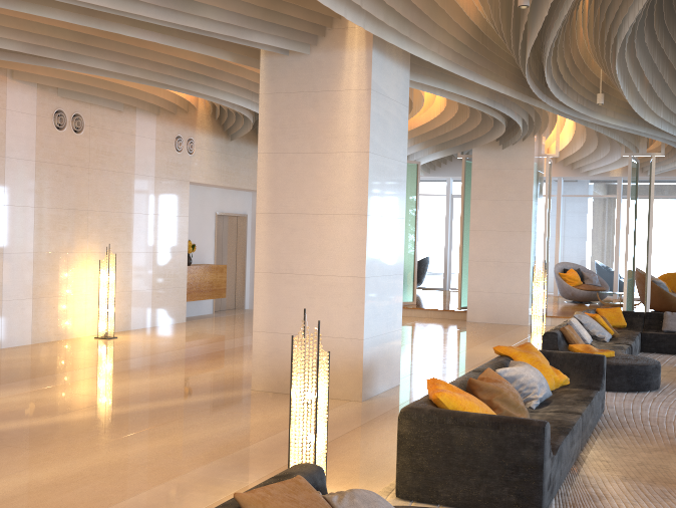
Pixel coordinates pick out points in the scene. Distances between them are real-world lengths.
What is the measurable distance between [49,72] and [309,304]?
18.6 ft

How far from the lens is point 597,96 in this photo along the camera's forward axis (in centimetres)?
1186

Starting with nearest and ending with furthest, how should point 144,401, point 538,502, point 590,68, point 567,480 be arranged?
point 538,502 < point 567,480 < point 144,401 < point 590,68

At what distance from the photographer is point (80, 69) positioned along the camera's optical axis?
10.4 m

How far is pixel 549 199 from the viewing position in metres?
18.7

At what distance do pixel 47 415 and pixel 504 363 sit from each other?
160 inches

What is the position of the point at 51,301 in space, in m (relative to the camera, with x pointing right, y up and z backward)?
(-4.19, -0.70, -12.90)

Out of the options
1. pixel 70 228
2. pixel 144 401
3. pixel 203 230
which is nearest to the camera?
pixel 144 401

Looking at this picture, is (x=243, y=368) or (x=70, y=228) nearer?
(x=243, y=368)

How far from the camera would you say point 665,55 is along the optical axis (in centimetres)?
1127

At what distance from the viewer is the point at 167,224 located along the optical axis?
15.7m

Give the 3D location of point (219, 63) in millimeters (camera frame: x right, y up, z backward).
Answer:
(-1526, 2436, -11376)

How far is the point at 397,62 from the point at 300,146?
57.8 inches

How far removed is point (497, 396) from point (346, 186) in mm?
3327

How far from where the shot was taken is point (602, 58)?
33.9 ft

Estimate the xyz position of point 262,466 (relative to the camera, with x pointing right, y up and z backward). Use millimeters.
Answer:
(-539, -1508, -6304)

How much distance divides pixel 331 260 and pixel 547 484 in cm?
419

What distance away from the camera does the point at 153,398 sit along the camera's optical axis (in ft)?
28.7

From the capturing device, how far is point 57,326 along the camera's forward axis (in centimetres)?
1305

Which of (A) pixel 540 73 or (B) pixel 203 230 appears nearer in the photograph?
(A) pixel 540 73

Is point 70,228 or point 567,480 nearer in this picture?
point 567,480

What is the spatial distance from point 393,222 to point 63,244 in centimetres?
581

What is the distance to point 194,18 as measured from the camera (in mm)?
8027
